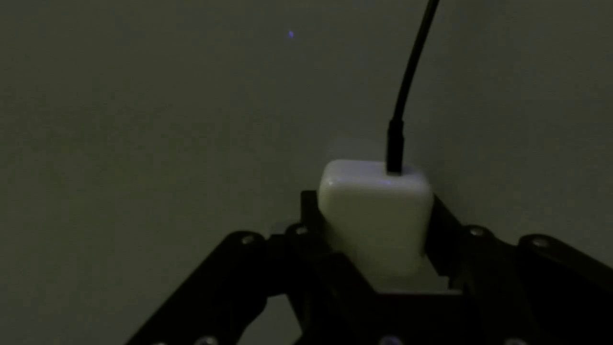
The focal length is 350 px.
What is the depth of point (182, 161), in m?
0.181
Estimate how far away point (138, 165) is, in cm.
18.4
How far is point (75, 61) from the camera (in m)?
0.167
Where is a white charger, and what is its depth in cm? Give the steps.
Location: (378, 203)
Edges: (321, 212), (425, 231)
Apparent size = sqrt((425 - 321)**2 + (231 - 212)**2) = 106 px
True size ~ 4.4 cm
Depth = focal length * true size / apparent size = 350 * 4.4 / 106 = 14.5 cm
